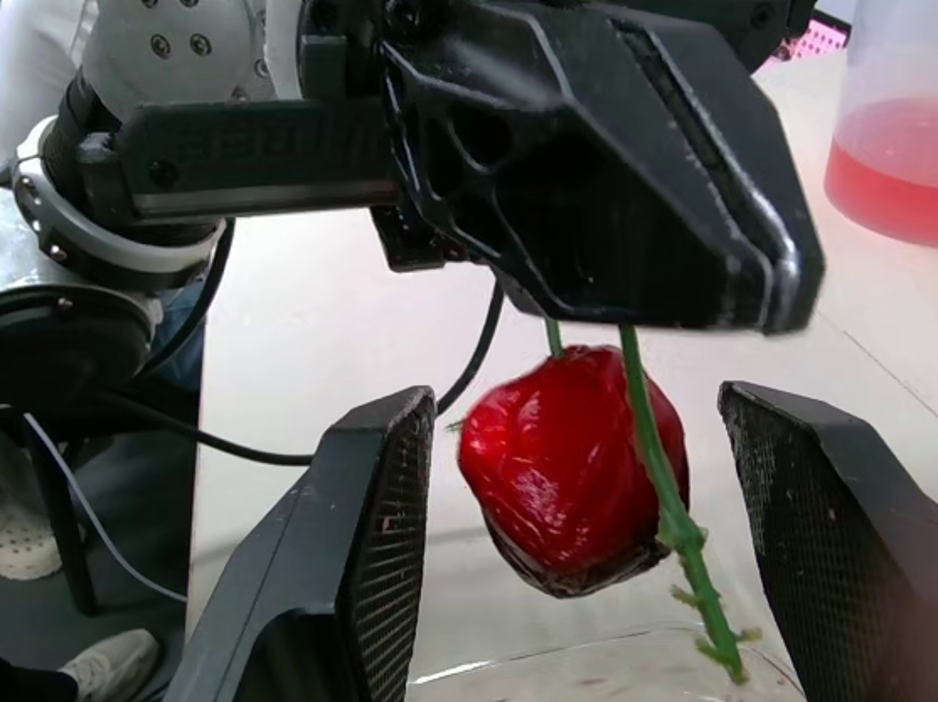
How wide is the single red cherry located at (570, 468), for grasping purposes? 21 mm
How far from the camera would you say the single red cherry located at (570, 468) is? 79 mm
